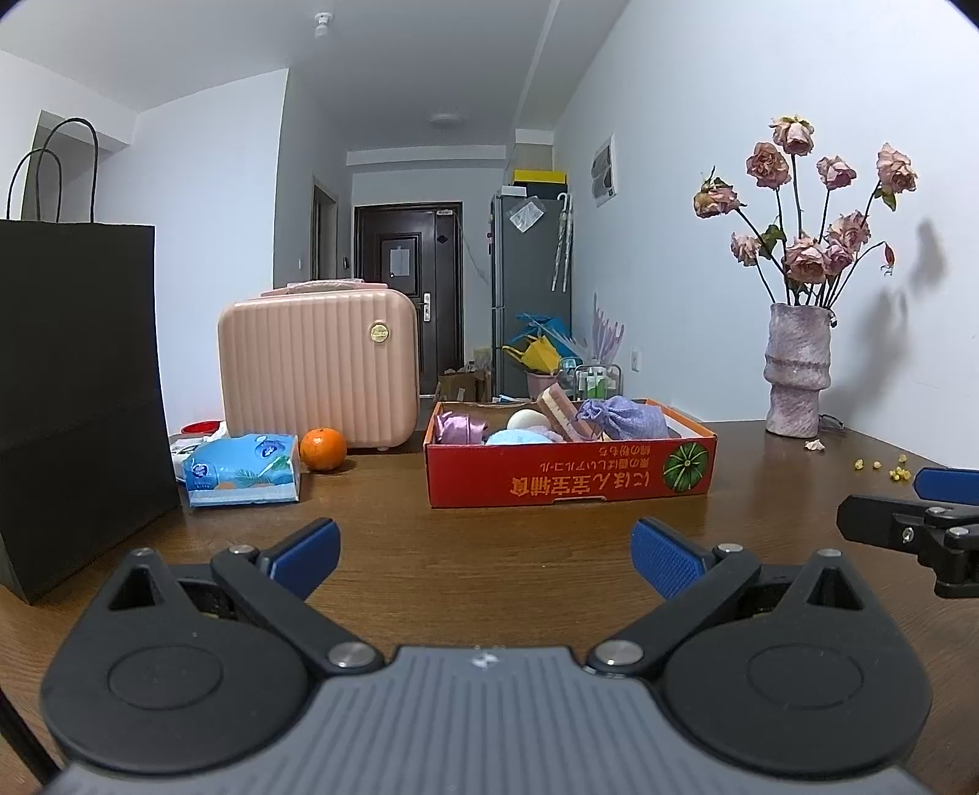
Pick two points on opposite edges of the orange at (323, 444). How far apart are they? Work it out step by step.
Physical size ≈ 5.7 cm
Edge pixels: (323, 428), (323, 471)
Apparent size = 471 − 428 = 43 px
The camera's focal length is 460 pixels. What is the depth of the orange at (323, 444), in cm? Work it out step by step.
Distance from the camera = focal length × physical size ÷ apparent size = 460 × 5.7 ÷ 43 = 61.0 cm
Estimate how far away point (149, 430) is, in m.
0.400
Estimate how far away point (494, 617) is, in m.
0.295
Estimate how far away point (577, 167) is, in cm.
276.8
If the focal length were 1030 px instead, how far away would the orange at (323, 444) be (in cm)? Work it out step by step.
Distance from the camera = focal length × physical size ÷ apparent size = 1030 × 5.7 ÷ 43 = 136.5 cm
